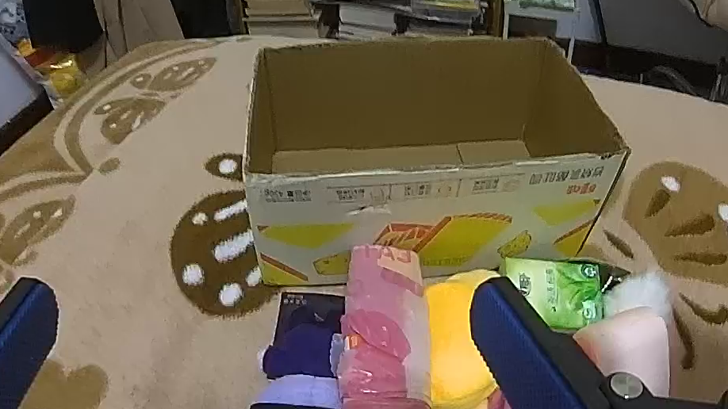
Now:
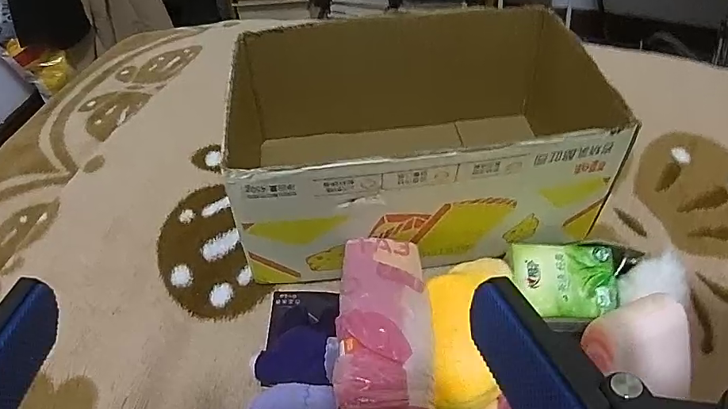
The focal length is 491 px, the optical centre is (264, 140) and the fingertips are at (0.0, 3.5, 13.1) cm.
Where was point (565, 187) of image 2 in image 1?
[558, 206]
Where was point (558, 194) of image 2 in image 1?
[551, 213]
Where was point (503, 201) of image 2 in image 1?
[499, 217]
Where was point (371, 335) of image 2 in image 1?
[374, 332]
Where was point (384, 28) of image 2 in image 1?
[396, 51]
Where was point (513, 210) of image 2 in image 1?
[508, 226]
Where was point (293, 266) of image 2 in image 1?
[301, 269]
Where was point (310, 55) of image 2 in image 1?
[326, 73]
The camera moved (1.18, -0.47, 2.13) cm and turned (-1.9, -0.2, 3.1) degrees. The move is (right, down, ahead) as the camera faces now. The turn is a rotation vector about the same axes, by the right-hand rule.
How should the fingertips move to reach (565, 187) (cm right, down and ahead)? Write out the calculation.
Same point in image 1: (558, 206)
Lens distortion: too large to triangulate
Depth by eye ≈ 25.4 cm
Right of the camera ≈ 18.2 cm
Down from the camera ≈ 2.8 cm
Offset = (right, down, depth) − fingertips = (18.2, 2.8, 25.4) − (0.0, 3.5, 13.1) = (18.2, -0.7, 12.3) cm
Between the fingers? no
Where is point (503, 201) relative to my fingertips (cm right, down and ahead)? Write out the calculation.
Same point in image 1: (499, 217)
Lens distortion: large, but it has little effect on this depth
Without the rotation = (499, 217) rotated by (1.9, 0.2, -3.1) degrees = (503, 188)
Disparity in y = 188 − 201 = -13 px
Pixels from centre = 188 − 140 = 48 px
Depth = (focal length × move down − pixels from centre × move ahead) / disparity = (491 × (-0.47) − 48 × 2.13) / (-13) = (-230.77 − 102.24) / (-13) = -333.01 / (-13) = 25.6 cm
Right of the camera ≈ 13.7 cm
Down from the camera ≈ 3.5 cm
Offset = (right, down, depth) − fingertips = (13.7, 3.5, 25.6) − (0.0, 3.5, 13.1) = (13.7, 0.0, 12.5) cm
Between the fingers? no
